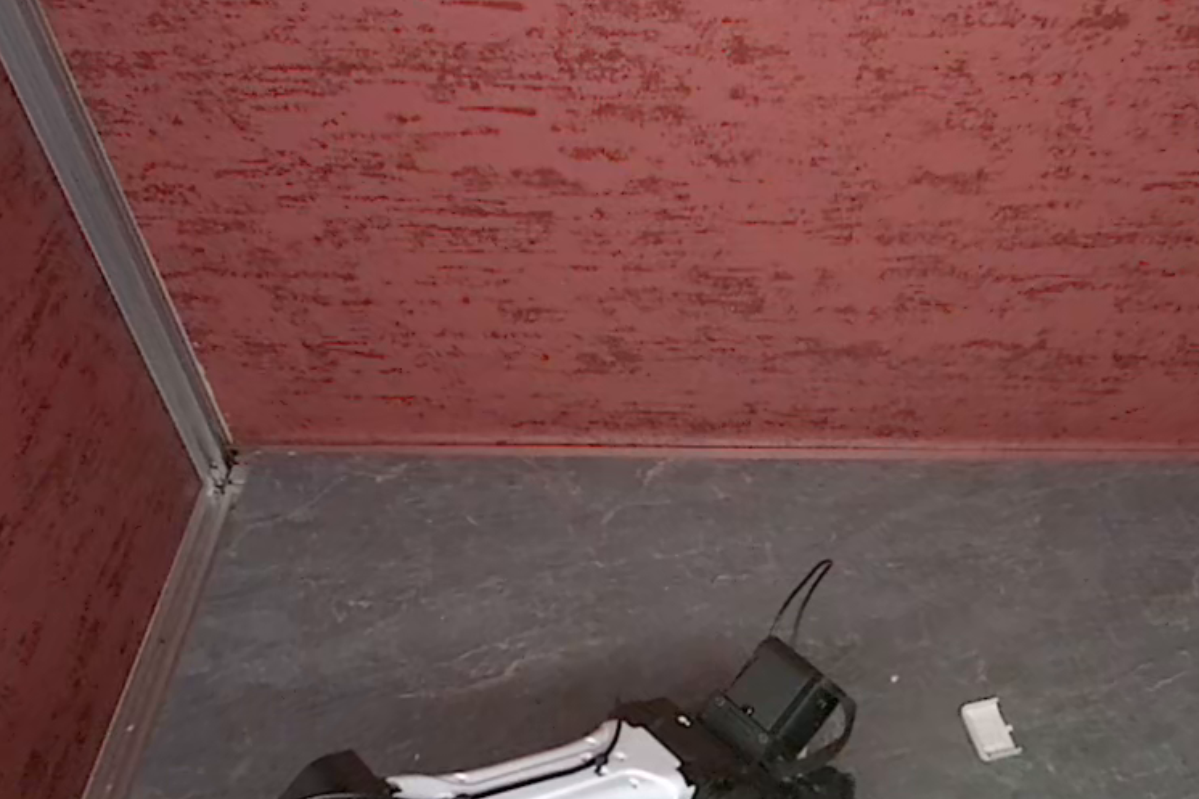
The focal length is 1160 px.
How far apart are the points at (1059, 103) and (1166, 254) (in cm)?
19.8
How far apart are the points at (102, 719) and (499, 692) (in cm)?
36.8
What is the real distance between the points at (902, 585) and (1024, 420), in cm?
25.0
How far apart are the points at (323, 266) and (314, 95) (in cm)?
17.6
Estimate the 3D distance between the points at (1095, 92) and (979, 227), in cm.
14.9
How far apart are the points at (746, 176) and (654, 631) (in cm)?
41.8
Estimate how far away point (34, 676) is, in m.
0.951
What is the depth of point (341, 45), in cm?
92.9
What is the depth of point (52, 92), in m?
0.938
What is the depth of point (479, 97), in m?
0.957
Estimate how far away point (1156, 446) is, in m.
1.274
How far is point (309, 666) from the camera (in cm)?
106.8
